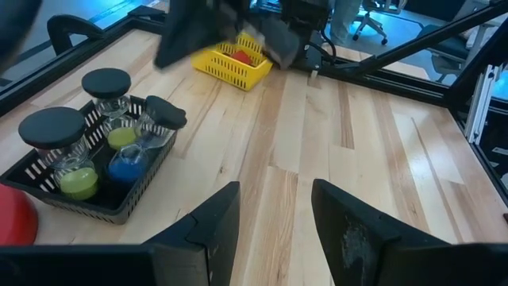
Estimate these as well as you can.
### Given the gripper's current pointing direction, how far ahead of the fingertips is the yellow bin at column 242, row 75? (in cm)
37

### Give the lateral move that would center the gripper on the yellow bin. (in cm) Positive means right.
-3

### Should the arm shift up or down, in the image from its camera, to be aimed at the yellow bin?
up

